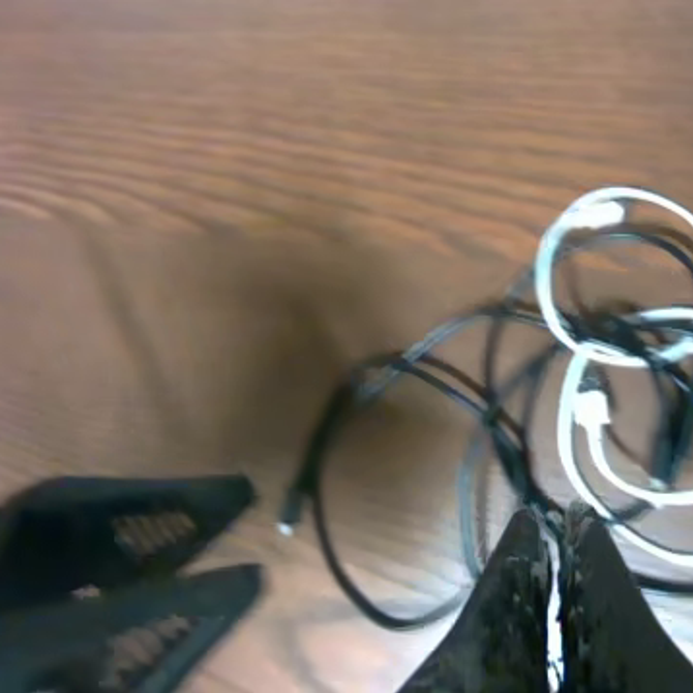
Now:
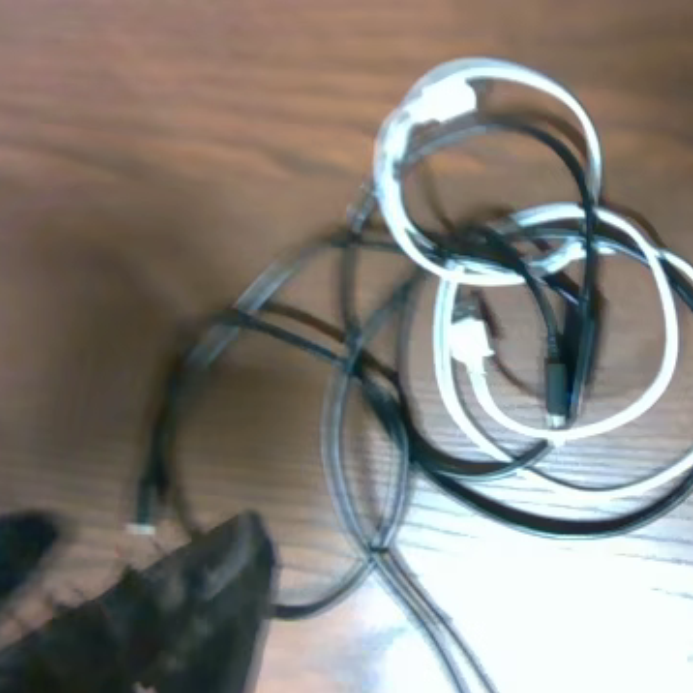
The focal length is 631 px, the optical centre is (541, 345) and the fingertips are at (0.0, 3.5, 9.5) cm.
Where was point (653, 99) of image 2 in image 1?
out of view
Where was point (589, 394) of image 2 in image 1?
[687, 467]
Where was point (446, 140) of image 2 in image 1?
[591, 243]
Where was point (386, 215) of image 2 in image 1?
[539, 297]
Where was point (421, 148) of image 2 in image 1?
[571, 246]
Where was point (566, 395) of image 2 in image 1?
[668, 466]
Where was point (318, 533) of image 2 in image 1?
[434, 557]
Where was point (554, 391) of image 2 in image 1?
[659, 461]
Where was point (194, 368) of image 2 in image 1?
[357, 400]
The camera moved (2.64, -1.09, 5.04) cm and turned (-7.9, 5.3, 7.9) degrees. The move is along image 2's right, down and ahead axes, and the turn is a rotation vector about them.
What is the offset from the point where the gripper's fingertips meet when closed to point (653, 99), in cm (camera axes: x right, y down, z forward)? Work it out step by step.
Match in image 1: out of view, so can't triangulate
Estimated depth ≈ 25.1 cm
Right of the camera = (x − centre x) × depth / focal length = (653 − 541) × 25.1 / 631 = 4.5 cm
Down from the camera = (y − centre y) × depth / focal length = (99 − 345) × 25.1 / 631 = -9.8 cm
Offset = (right, down, depth) − fingertips = (4.5, -9.8, 25.1) − (0.0, 3.5, 9.5) = (4.5, -13.3, 15.6) cm
If I closed now, would that point be between the fingertips? no
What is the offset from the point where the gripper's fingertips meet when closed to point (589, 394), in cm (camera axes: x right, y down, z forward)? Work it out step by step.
Match in image 1: (687, 467)
Lens distortion: small
With the camera's turn undone = (687, 467) rotated by (7.9, -5.3, -7.9) degrees = (634, 361)
Parallax in x = 634 − 589 = 45 px
Pixels from centre = 634 − 541 = 93 px
Depth = (focal length × move right − pixels from centre × move ahead) / parallax = (631 × 2.64 − 93 × 5.04) / 45 = (1665.84 − 468.72) / 45 = 1197.12 / 45 = 26.6 cm
Right of the camera = (x − centre x) × depth / focal length = (589 − 541) × 26.6 / 631 = 2.0 cm
Down from the camera = (y − centre y) × depth / focal length = (394 − 345) × 26.6 / 631 = 2.1 cm
Offset = (right, down, depth) − fingertips = (2.0, 2.1, 26.6) − (0.0, 3.5, 9.5) = (2.0, -1.4, 17.1) cm
If I closed now, would that point be between the fingertips? no
